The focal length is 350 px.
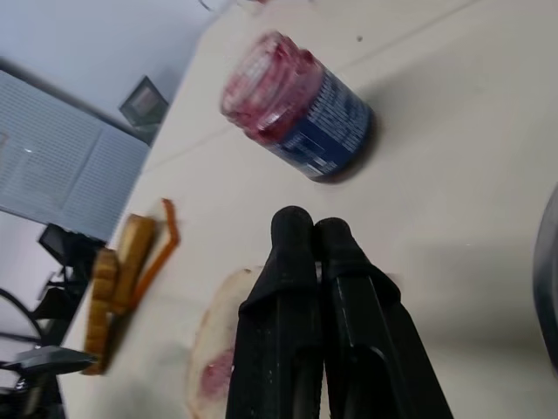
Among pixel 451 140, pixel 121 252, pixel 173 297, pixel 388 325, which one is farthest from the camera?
pixel 121 252

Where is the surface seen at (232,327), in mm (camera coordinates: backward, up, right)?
(-223, -75, -27)

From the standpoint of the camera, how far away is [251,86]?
0.18m

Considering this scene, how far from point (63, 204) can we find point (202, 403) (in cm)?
145.5

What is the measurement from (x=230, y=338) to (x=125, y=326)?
25.8 cm

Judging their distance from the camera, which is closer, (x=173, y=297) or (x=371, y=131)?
(x=371, y=131)

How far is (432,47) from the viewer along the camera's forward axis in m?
0.20

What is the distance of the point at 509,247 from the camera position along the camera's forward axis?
0.12 m

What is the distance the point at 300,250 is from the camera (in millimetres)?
78

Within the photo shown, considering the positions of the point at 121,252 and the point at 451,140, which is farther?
the point at 121,252

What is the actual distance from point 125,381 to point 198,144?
0.999ft

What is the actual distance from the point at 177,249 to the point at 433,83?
0.30 m

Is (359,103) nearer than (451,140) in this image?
No

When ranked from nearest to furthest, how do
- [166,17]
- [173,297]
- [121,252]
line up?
[173,297], [121,252], [166,17]

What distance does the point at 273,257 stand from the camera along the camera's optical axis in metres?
0.08

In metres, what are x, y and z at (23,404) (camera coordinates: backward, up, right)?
(-0.254, -0.143, -0.184)

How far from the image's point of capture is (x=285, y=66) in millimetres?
172

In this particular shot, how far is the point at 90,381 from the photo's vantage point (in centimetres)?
43.9

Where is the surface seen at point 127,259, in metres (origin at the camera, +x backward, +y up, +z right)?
(-0.403, -0.057, -0.170)

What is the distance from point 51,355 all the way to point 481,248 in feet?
0.86

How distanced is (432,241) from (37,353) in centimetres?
26.2

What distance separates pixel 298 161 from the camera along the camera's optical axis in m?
0.20

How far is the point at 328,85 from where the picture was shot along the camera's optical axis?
182mm
